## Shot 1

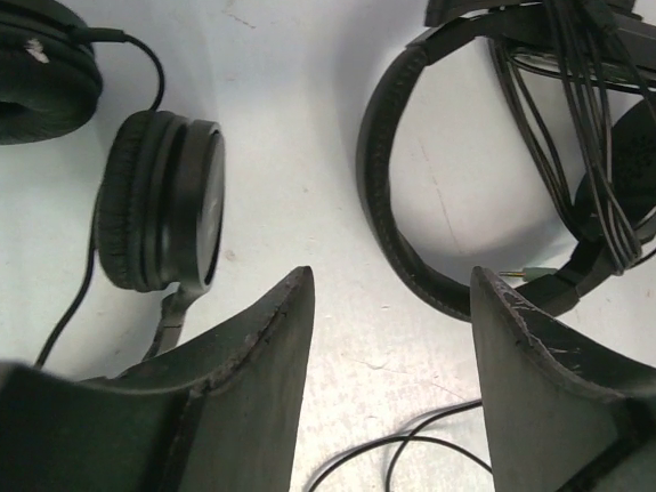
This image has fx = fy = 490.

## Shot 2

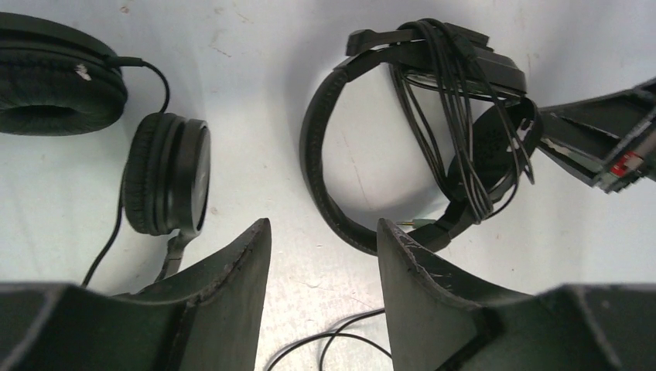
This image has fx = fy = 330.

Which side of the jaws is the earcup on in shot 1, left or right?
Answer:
left
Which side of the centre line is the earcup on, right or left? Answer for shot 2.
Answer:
left
